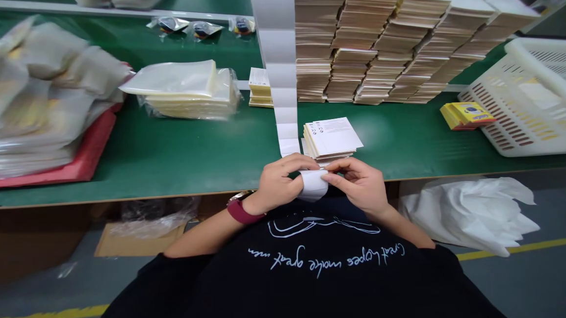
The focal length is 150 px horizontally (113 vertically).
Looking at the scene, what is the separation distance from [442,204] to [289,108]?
57.7 centimetres

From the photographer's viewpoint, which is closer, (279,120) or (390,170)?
(279,120)

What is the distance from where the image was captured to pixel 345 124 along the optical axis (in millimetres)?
285

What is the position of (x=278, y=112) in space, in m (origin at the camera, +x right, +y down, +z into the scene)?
(-0.007, -0.111, 0.278)

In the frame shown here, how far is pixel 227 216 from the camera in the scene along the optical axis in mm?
269

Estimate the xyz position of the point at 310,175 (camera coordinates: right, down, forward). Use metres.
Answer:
(0.039, 0.030, 0.215)

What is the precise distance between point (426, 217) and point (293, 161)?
1.988 feet

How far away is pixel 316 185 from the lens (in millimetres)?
224

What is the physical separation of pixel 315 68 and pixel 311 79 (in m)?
0.029

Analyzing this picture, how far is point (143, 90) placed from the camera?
30.4 cm

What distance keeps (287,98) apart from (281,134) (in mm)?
87

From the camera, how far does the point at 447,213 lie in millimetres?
391

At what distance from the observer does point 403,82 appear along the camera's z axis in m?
0.319

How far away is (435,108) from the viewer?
15.47 inches

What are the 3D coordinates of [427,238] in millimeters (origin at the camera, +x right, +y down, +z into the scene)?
(266, 196, 248)

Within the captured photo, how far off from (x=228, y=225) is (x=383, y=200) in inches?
9.33

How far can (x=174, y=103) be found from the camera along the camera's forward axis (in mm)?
315

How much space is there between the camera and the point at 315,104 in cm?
40.6

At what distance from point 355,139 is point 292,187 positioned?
0.167 metres
